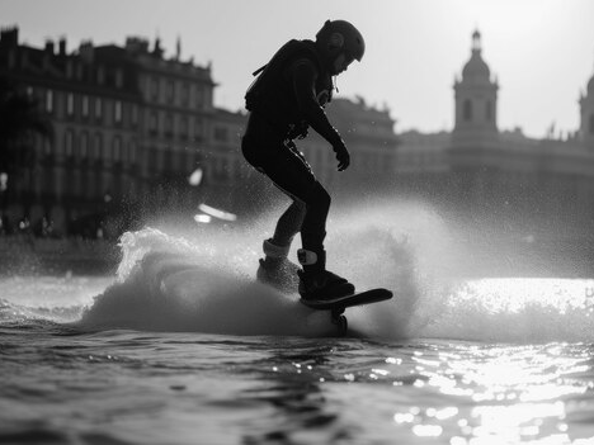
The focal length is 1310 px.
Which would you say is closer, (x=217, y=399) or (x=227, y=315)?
(x=217, y=399)

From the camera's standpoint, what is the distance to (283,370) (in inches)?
239

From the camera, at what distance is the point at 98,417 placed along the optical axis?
4467 mm

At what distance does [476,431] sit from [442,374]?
1637 mm

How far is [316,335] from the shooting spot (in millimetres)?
8460

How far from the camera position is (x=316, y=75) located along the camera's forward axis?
8851 millimetres

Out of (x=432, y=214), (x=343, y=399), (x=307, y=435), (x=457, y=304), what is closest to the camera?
(x=307, y=435)

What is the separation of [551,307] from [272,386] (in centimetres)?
495

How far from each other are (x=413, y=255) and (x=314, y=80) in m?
1.65

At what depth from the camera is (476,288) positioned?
11.6m

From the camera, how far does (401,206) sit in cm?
1239

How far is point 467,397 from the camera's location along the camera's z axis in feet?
17.6

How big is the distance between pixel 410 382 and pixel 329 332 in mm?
2707

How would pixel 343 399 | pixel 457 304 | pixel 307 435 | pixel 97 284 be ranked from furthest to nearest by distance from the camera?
pixel 97 284, pixel 457 304, pixel 343 399, pixel 307 435

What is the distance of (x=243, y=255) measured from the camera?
424 inches

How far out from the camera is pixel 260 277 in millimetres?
9329

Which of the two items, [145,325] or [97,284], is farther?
[97,284]

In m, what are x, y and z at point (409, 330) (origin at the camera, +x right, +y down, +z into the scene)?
(0.75, 0.72, 8.75)

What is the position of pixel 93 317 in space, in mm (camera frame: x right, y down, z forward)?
(-1447, 677, 9358)

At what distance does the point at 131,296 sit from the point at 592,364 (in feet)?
13.1

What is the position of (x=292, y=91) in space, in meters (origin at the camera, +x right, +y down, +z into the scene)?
(-0.03, -0.89, 8.93)

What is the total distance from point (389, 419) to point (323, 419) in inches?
9.6

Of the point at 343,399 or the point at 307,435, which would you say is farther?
the point at 343,399
